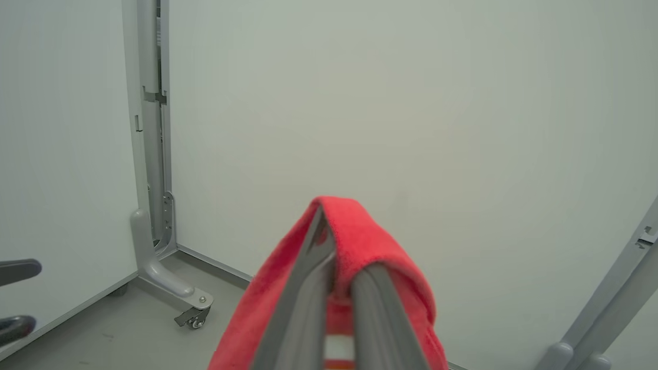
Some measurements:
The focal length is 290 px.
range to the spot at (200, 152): 711 mm
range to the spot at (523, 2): 401 mm
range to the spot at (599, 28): 381 mm
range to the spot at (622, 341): 505 mm
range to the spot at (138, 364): 593 mm
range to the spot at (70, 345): 599 mm
